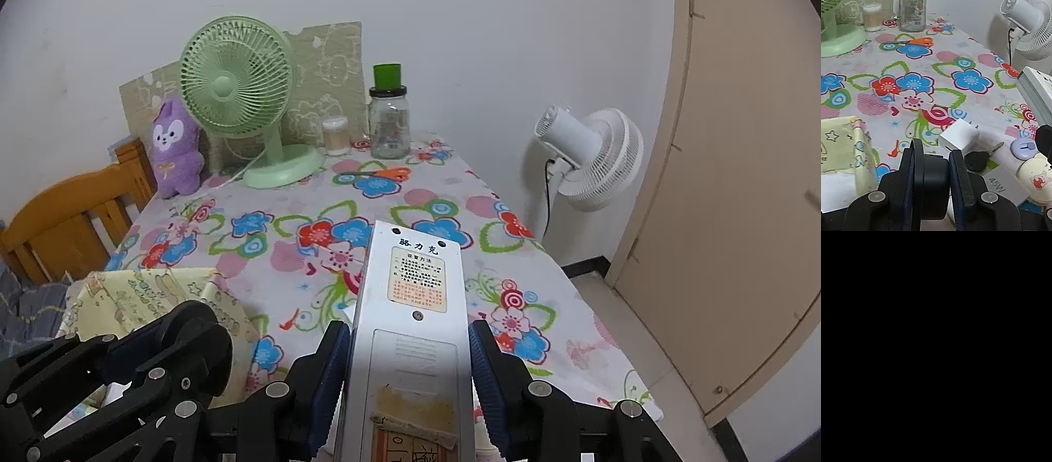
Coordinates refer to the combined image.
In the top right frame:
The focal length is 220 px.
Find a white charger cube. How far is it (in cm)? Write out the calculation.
Pixel: (960, 136)
Endpoints: (945, 129), (974, 145)
Size in the image = √((974 − 945)² + (145 − 129)²) = 33 px
Actual size ≈ 4.5 cm
Depth = focal length × actual size ÷ size in the image = 220 × 4.5 ÷ 33 = 30.0 cm
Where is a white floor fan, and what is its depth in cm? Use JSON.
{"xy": [1038, 24], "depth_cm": 72.4}
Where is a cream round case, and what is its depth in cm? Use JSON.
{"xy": [1038, 179], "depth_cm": 25.2}
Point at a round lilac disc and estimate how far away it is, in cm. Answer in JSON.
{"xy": [1023, 147], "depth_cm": 29.3}
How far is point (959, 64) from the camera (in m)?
0.47
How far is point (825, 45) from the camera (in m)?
0.49
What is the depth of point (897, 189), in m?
0.08
